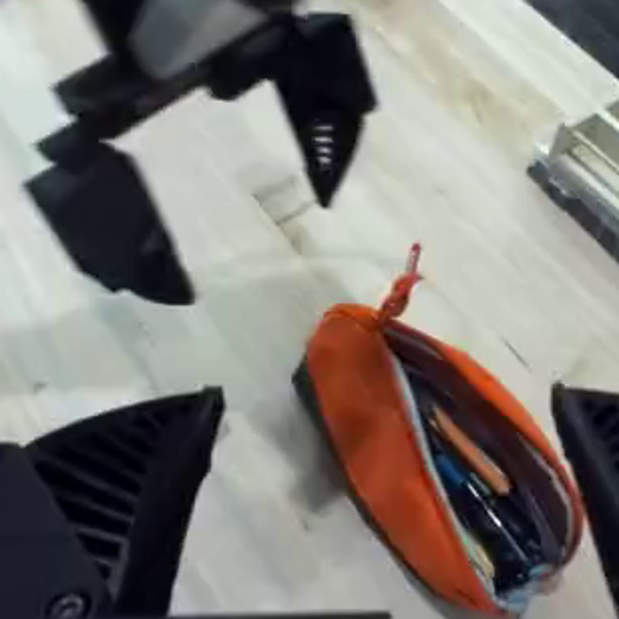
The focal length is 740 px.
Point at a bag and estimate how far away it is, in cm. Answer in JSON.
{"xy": [463, 491], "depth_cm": 48.1}
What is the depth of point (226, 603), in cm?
46.5
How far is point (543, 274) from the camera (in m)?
0.624
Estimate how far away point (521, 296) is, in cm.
61.0
